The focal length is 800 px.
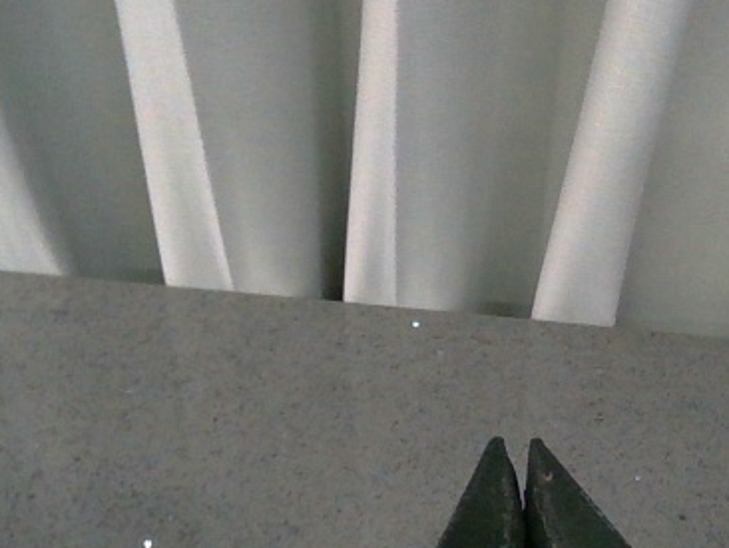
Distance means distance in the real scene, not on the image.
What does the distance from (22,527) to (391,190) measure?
0.27 m

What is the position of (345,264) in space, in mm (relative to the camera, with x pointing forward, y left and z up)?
(577, 13, 7)

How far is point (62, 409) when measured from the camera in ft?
1.53

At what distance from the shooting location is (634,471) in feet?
1.39

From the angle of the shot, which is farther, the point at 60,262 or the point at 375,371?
the point at 60,262

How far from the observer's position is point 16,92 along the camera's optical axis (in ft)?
1.68

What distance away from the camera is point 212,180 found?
496 mm

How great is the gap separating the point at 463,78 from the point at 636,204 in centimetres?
12.9

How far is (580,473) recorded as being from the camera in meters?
0.42

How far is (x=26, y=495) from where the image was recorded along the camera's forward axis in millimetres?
412

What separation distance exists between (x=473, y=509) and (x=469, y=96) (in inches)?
15.89

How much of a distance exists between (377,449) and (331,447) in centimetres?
2.5

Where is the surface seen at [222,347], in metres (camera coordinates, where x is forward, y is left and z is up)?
(0.512, 0.089, -0.047)

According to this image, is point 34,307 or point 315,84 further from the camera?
point 34,307

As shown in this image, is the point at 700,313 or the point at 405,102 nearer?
the point at 405,102

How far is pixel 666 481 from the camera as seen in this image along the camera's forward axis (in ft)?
1.37

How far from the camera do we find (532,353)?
50.9 cm
